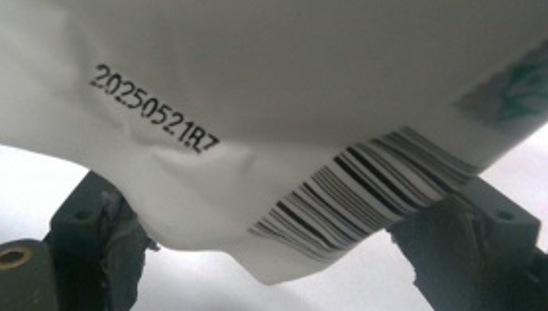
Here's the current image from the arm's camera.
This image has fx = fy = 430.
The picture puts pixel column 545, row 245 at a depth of 166 mm.
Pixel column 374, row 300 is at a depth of 140 mm.
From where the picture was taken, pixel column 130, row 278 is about 80 mm away.
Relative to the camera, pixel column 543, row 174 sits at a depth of 197 mm.
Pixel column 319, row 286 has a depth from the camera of 140 mm.
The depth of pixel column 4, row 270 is 61 mm.
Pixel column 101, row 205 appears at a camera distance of 75 mm.
